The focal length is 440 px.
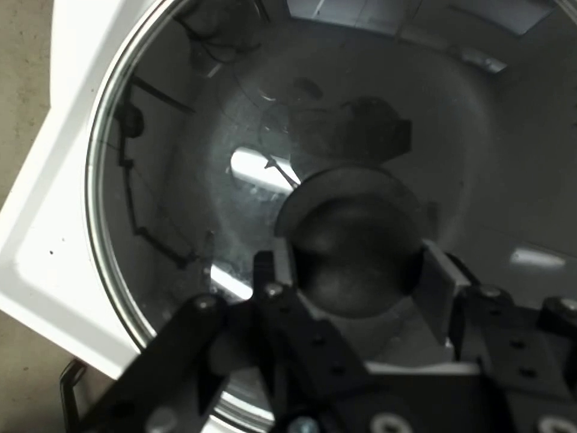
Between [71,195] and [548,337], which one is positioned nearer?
[548,337]

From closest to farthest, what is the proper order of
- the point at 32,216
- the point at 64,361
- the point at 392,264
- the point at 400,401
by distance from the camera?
1. the point at 400,401
2. the point at 392,264
3. the point at 32,216
4. the point at 64,361

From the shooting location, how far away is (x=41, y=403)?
132.2cm

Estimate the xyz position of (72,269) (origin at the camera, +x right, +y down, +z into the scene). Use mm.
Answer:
(-182, 45, 363)

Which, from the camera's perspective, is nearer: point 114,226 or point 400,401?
point 400,401

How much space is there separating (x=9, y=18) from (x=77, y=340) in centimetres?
100.0

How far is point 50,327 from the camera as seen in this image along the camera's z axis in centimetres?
35.8

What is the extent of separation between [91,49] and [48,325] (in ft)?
0.73

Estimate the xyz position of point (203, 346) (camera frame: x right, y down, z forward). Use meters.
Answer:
(-0.020, 0.030, 0.101)

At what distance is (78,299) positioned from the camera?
37.1 centimetres

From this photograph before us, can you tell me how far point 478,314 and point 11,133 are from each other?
1.25 metres

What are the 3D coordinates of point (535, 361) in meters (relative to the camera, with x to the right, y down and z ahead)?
(0.051, 0.030, 0.094)

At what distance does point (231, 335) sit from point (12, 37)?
1.22 m

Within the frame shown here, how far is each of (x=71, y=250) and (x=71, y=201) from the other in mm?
42

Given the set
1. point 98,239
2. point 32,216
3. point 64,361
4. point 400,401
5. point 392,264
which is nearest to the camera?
point 400,401

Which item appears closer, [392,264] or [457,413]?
[457,413]

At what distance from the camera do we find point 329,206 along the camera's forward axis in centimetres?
16.7

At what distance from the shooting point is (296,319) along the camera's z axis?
110 mm

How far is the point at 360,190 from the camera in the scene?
0.568ft

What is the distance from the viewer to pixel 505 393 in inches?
3.26

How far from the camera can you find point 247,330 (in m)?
0.12

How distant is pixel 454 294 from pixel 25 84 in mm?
1209

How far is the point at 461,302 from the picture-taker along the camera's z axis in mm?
132
